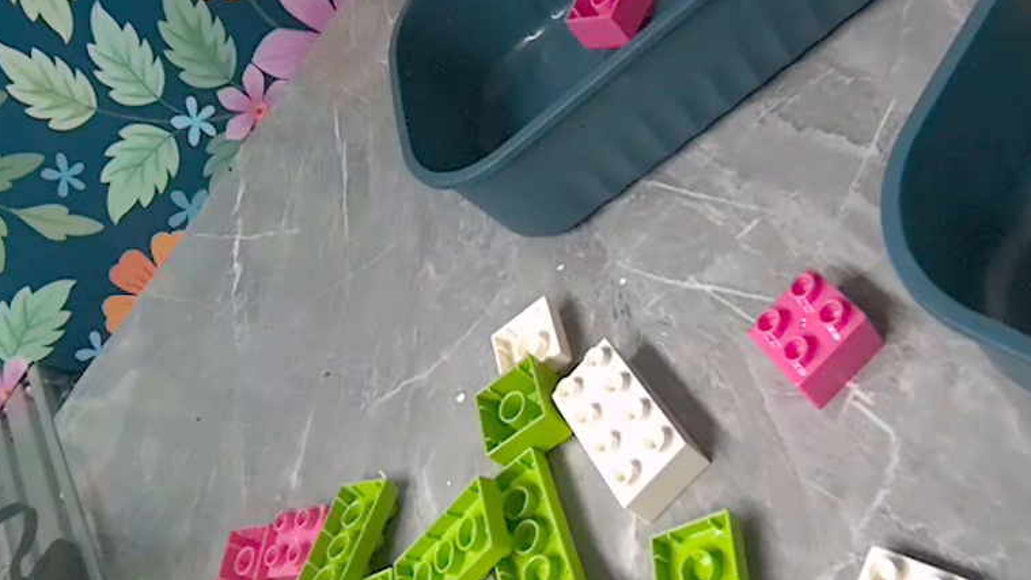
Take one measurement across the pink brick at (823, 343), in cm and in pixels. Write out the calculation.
Physical span ≈ 3.4 cm
Endpoints: (780, 300), (854, 374)
Apparent span = √((854 - 780)² + (374 - 300)²) = 105 px
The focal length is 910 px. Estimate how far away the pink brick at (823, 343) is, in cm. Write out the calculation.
Distance from the camera = focal length · physical span / apparent span = 910 · 3.4 / 105 = 29.5 cm
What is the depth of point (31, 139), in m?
0.679
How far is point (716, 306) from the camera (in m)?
0.361
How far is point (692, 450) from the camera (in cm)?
32.6
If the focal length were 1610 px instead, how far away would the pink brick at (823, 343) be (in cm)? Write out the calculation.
Distance from the camera = focal length · physical span / apparent span = 1610 · 3.4 / 105 = 52.1 cm
